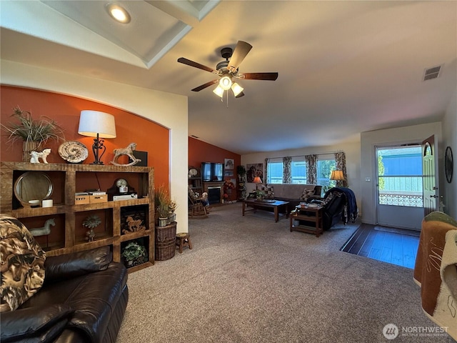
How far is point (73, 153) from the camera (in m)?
2.309
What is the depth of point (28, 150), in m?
2.051
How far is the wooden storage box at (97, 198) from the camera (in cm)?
233.2
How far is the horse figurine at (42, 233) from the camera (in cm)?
206.6
